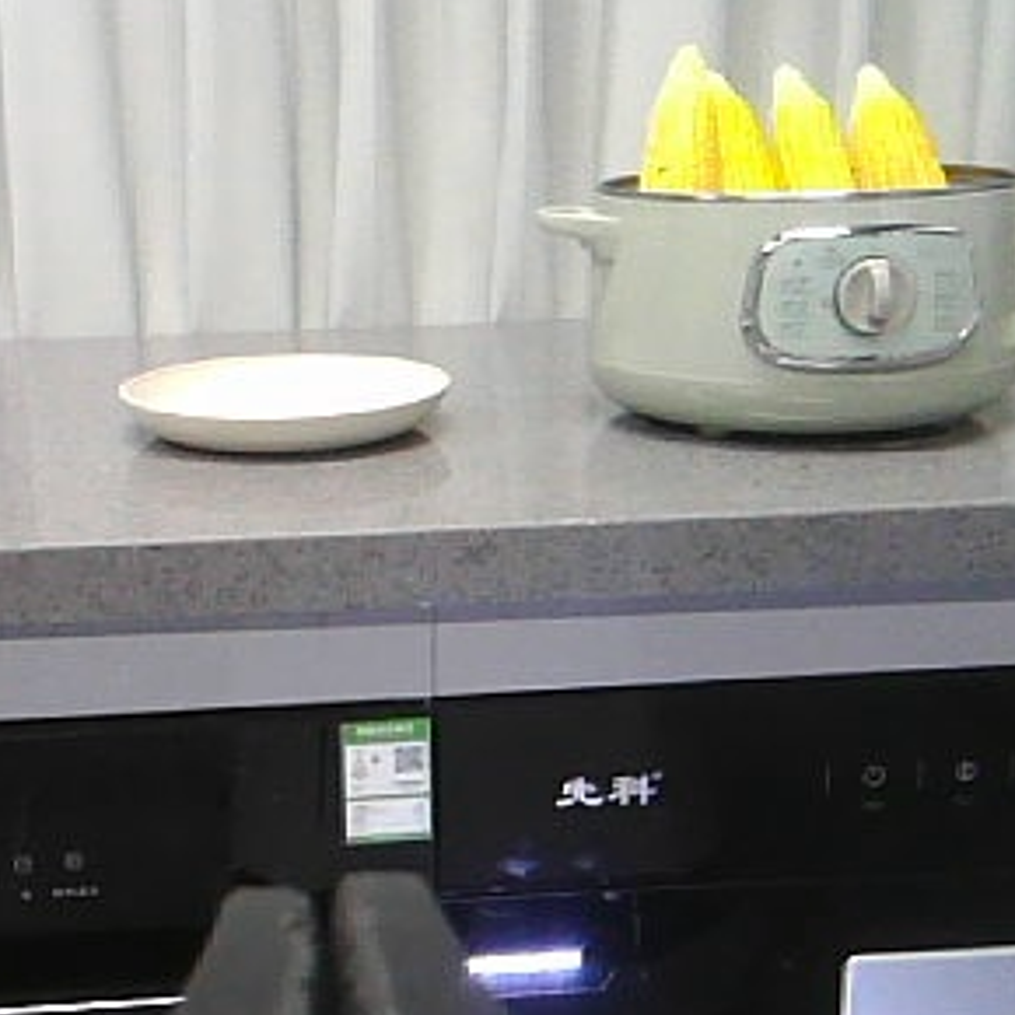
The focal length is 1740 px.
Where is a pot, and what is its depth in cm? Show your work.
Position in the image: (750, 313)
Edges: (806, 193), (815, 431)
Size in pixels = √((815 − 806)² + (431 − 193)²) = 238 px
Real size ≈ 12.4 cm
Depth = focal length × real size ÷ size in pixels = 1740 × 12.4 ÷ 238 = 90.7 cm
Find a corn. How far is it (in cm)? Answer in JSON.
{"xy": [890, 145], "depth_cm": 103.0}
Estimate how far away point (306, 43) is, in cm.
137.3
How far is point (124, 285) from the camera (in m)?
1.410
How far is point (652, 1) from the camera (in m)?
1.356
